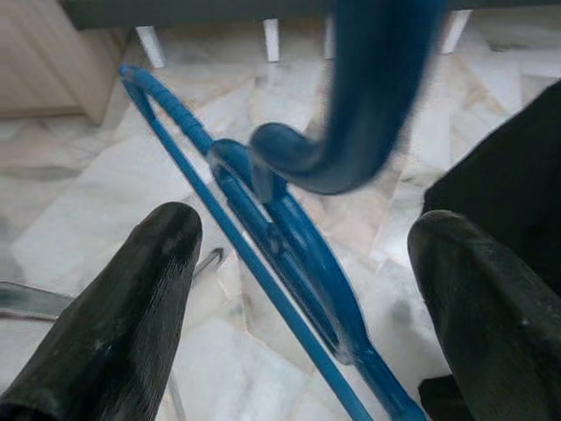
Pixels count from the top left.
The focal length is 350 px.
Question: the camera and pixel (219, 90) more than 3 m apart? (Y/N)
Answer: N

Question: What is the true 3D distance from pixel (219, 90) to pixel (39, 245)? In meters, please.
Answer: approx. 0.689 m

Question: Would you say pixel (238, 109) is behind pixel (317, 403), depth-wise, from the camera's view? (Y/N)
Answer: Y

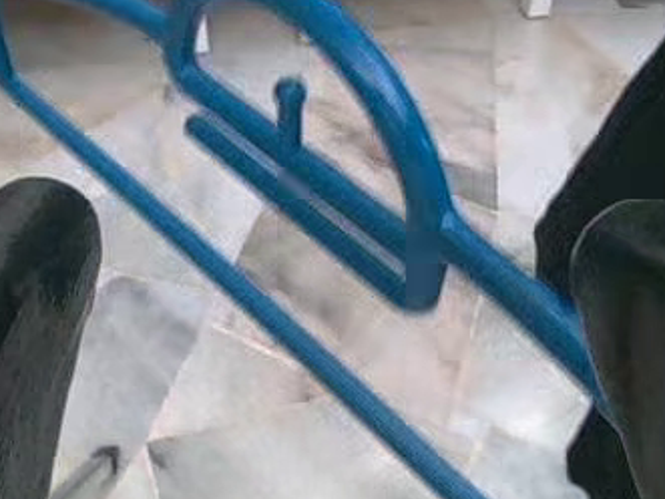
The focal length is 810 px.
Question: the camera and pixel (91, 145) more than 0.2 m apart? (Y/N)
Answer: Y

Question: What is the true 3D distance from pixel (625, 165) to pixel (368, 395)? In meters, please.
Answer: approx. 0.282 m

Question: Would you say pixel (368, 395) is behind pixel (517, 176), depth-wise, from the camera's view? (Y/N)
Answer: N

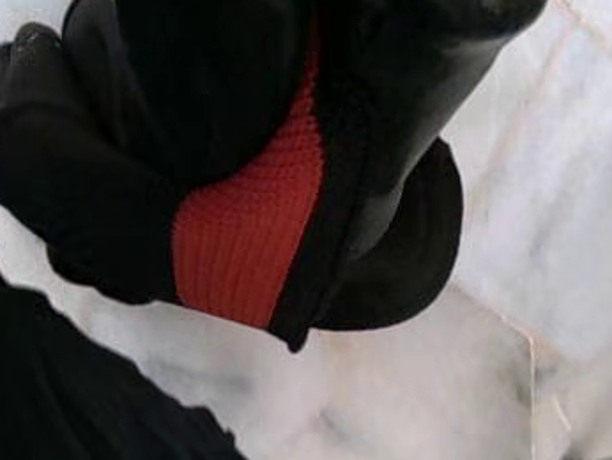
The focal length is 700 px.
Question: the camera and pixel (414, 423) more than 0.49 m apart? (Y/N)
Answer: Y

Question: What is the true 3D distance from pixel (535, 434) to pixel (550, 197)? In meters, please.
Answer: approx. 0.293 m

